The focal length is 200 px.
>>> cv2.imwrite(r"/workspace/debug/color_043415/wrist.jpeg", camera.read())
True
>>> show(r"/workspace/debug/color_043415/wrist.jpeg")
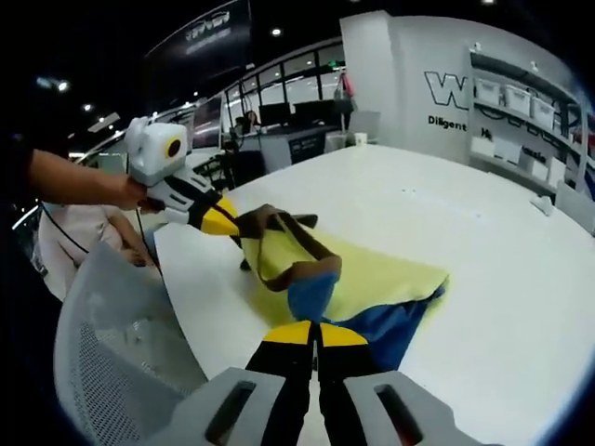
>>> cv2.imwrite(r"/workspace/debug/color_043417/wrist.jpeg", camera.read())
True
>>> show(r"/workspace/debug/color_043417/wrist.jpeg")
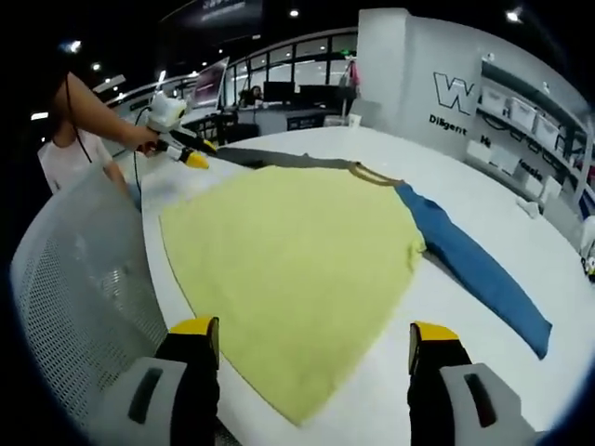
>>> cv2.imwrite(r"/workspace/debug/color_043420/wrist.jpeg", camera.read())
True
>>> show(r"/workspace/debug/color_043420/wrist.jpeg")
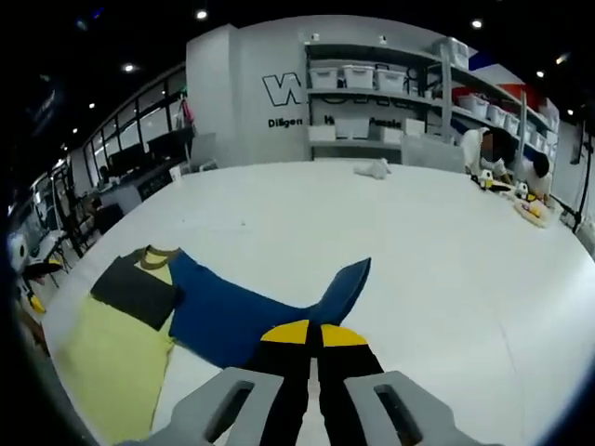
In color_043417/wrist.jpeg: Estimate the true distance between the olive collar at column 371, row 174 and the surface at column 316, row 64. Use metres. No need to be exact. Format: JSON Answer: {"estimate_m": 4.10}
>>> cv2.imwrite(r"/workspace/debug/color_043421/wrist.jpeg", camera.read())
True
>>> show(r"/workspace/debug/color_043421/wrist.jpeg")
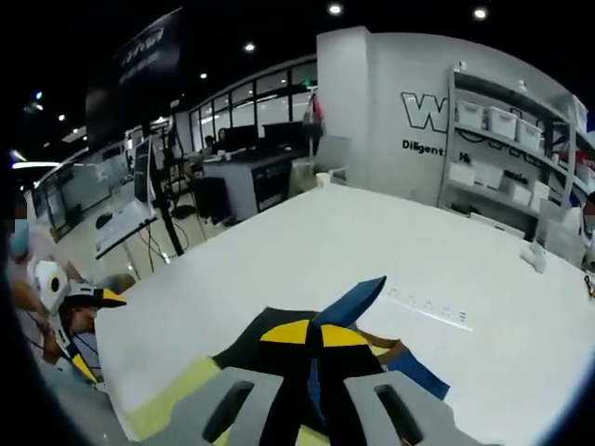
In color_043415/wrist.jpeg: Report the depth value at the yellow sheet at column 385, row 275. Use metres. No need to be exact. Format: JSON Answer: {"estimate_m": 0.26}
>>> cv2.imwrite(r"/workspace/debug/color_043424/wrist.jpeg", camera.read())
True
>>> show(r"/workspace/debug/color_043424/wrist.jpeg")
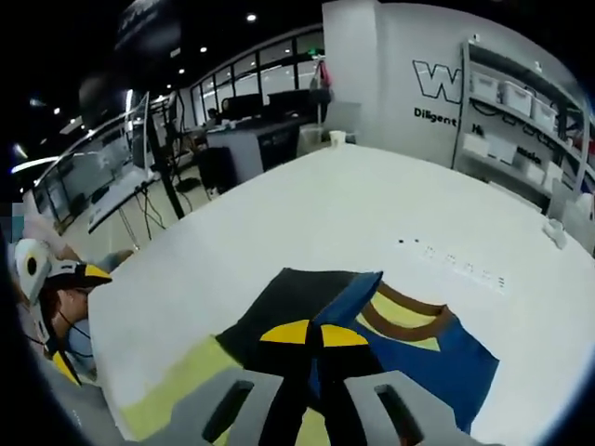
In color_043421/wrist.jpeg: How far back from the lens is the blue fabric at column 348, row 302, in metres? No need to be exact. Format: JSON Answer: {"estimate_m": 0.13}
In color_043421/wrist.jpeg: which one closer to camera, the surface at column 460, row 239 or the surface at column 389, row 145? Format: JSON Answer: {"estimate": "surface at column 460, row 239"}
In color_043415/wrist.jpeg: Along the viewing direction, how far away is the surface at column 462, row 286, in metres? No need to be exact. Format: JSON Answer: {"estimate_m": 0.23}
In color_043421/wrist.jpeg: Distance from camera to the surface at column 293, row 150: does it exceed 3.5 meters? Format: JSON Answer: {"estimate": false}
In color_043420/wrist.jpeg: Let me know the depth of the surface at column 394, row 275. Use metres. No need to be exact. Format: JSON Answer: {"estimate_m": 0.30}
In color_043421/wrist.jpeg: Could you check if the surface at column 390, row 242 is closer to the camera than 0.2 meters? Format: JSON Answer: {"estimate": false}
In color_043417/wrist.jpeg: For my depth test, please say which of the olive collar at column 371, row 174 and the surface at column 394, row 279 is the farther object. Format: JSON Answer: {"estimate": "olive collar at column 371, row 174"}
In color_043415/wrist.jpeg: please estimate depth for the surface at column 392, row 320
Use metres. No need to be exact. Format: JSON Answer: {"estimate_m": 0.20}
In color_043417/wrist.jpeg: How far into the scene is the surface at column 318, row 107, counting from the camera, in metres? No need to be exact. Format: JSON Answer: {"estimate_m": 2.28}
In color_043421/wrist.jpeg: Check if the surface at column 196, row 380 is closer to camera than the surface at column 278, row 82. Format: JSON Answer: {"estimate": true}
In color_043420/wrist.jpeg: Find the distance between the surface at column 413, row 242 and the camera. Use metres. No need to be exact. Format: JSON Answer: {"estimate_m": 0.36}
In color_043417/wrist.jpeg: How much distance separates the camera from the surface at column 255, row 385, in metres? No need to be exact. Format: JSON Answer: {"estimate_m": 0.11}
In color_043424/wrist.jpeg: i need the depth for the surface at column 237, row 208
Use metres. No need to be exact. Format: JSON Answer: {"estimate_m": 0.46}
